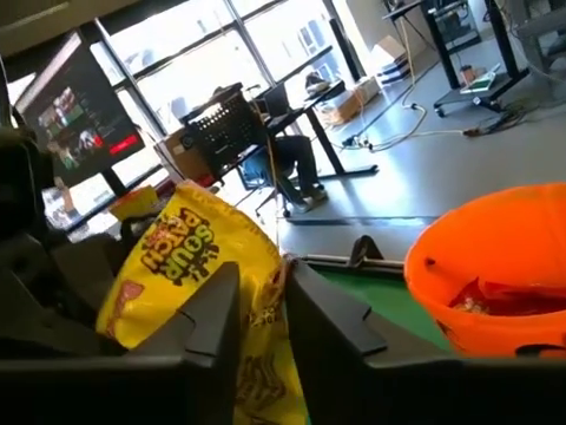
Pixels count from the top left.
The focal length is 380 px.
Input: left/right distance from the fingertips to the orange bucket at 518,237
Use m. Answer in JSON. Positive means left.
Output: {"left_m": -0.277}
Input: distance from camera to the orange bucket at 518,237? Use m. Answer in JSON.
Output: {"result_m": 0.377}
